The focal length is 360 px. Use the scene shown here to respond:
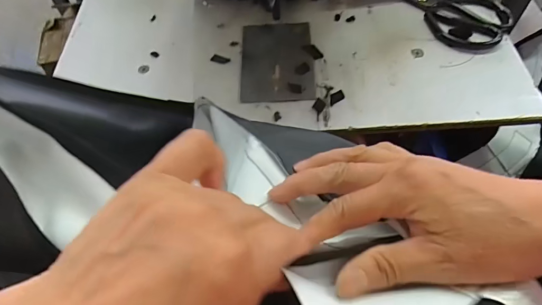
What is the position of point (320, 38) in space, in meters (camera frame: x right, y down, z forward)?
(0.068, -0.154, 0.491)

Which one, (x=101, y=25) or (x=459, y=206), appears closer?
(x=459, y=206)

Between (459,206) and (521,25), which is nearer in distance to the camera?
(459,206)

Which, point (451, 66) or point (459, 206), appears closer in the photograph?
point (459, 206)

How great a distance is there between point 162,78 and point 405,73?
1.024ft

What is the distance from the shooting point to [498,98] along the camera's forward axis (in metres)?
0.42

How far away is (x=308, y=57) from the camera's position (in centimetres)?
47.3

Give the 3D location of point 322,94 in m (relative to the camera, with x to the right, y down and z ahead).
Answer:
(0.063, -0.071, 0.440)

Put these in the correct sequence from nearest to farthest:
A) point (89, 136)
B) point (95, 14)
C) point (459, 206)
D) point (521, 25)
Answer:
point (459, 206)
point (89, 136)
point (95, 14)
point (521, 25)

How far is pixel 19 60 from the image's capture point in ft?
5.82

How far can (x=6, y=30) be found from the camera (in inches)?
68.62

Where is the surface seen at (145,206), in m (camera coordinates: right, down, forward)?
(-0.049, 0.021, 0.141)

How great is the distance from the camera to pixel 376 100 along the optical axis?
0.43 m

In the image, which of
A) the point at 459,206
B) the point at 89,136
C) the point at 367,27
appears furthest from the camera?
the point at 367,27

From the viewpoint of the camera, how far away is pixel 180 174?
16.3cm

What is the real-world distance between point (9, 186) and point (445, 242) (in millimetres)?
260

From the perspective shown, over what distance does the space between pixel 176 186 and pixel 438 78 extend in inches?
15.58

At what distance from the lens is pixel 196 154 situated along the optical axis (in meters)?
0.17

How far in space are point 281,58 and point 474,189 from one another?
0.33 meters

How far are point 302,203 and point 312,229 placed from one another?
0.152 ft

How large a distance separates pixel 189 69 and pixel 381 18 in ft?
0.90

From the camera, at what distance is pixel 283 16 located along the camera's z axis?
526 millimetres

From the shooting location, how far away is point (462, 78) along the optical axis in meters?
0.44
